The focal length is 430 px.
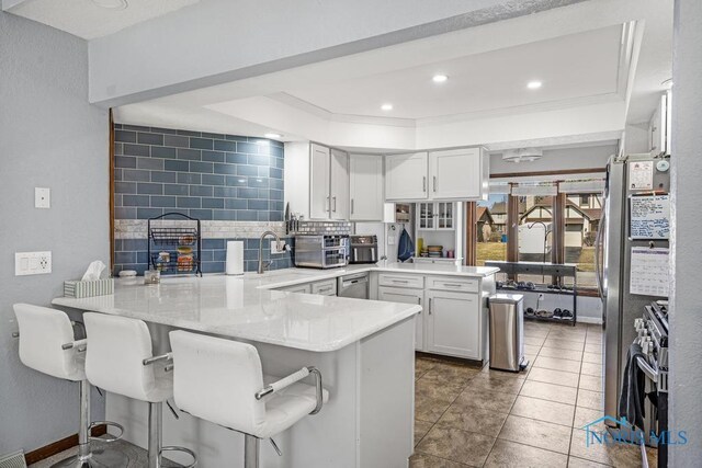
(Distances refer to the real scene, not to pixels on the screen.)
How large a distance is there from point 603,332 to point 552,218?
374 centimetres

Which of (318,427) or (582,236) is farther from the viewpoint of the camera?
(582,236)

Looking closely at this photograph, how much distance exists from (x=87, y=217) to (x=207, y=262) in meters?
1.28

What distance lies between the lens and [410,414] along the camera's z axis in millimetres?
2281

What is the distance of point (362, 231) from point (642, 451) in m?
3.50

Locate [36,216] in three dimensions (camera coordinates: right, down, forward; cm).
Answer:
(-179, -10, 242)

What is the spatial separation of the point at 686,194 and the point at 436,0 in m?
1.09

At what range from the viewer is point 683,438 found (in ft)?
4.18

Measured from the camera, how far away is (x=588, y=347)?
4.71 meters

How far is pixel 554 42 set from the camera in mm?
2781

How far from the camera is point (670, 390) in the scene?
1.33 meters

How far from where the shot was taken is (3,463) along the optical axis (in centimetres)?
226

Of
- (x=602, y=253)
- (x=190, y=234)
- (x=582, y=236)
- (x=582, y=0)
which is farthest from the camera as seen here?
(x=582, y=236)

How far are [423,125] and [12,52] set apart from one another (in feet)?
12.0

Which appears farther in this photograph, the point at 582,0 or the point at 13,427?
the point at 13,427

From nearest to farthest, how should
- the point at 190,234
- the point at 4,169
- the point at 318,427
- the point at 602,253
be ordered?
the point at 318,427
the point at 4,169
the point at 602,253
the point at 190,234

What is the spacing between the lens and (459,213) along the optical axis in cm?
613

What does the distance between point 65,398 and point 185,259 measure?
53.8 inches

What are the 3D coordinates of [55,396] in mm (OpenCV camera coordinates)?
(-1761, 967, 2535)

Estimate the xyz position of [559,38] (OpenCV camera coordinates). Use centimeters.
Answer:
(134, -126, 274)

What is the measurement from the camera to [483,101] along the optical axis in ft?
13.4

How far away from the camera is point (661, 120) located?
270cm

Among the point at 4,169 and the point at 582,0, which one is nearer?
the point at 582,0
